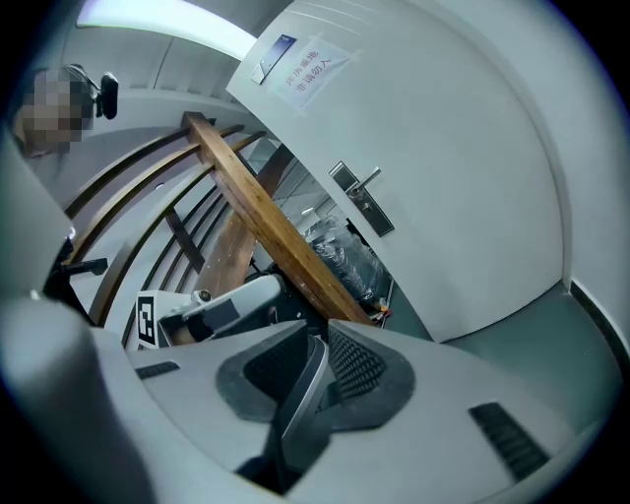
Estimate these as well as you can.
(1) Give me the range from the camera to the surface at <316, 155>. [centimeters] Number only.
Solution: 52.9
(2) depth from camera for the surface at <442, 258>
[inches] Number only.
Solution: 19.3
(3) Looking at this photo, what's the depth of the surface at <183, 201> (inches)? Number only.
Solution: 65.3
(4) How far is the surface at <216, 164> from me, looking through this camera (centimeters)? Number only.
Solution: 69.6
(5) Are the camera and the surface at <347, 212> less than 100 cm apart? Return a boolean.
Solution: True
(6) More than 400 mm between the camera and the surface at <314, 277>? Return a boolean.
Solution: True
